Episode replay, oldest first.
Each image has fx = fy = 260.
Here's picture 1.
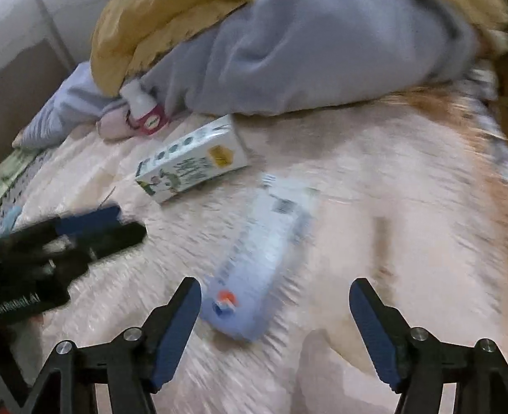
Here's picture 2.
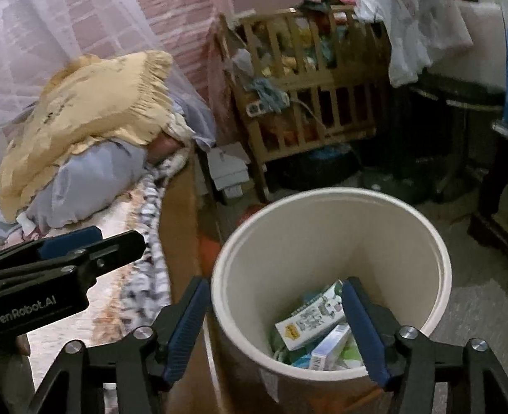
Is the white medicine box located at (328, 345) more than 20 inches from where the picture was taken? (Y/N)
N
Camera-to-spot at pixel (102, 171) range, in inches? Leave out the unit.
18.6
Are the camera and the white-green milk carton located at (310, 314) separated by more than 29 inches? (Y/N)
N
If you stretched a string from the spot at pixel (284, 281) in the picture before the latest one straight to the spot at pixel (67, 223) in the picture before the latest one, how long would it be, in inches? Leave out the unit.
7.0
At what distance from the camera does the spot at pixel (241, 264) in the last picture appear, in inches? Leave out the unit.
12.8
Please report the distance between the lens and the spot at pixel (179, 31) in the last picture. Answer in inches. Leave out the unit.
50.3
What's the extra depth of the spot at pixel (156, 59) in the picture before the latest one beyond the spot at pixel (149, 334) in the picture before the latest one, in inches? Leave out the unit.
9.7
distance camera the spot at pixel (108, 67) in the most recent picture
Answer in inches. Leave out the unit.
21.3
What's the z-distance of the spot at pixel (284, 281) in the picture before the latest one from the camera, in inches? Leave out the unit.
6.6
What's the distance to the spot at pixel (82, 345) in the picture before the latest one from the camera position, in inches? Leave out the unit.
7.5
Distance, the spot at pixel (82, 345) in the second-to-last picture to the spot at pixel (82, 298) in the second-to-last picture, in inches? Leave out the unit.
2.4
